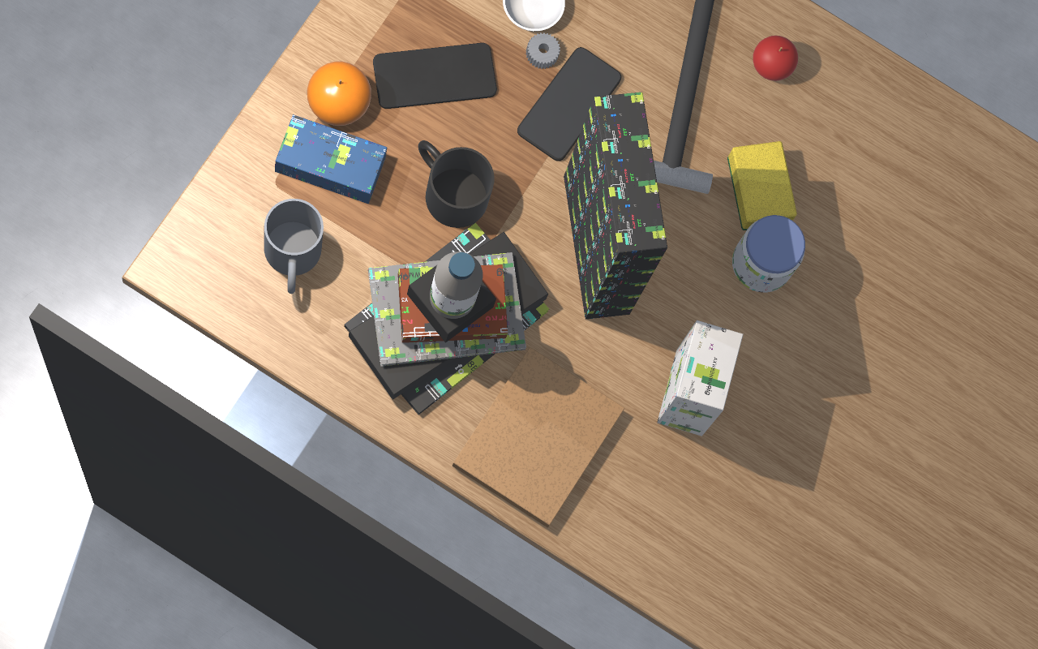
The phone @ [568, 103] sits 3.22 meters from the camera.
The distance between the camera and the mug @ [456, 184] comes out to 3.18 meters.
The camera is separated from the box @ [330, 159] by 3.13 meters.
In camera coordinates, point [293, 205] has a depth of 3.08 meters.
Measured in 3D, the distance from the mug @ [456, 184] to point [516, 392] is 0.29 meters.
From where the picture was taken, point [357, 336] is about 3.08 meters away.
